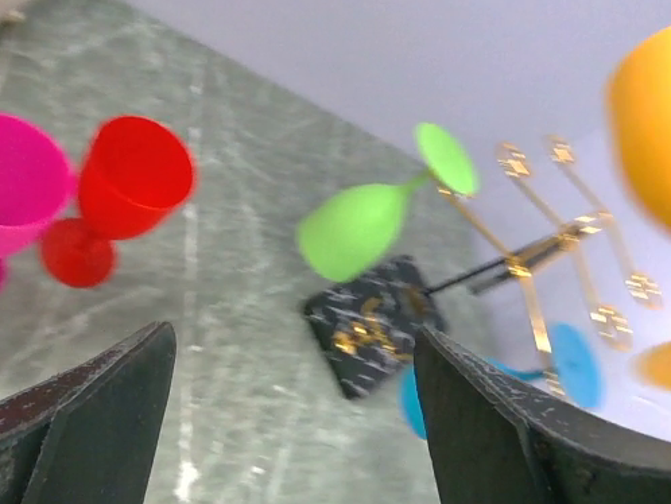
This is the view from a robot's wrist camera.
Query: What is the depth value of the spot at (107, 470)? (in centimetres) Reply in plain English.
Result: The estimated depth of the spot at (107, 470) from the camera is 10.0 centimetres.
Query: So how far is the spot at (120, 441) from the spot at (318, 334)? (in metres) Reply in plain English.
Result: The vector from the spot at (120, 441) to the spot at (318, 334) has a length of 0.559 metres.
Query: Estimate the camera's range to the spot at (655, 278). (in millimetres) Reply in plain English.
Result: The camera is separated from the spot at (655, 278) by 829 millimetres.
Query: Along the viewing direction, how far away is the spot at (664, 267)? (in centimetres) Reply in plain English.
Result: The spot at (664, 267) sits 82.4 centimetres from the camera.
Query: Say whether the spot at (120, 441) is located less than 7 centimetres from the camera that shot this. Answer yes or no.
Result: No.
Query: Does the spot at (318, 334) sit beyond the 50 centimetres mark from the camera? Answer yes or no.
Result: Yes.
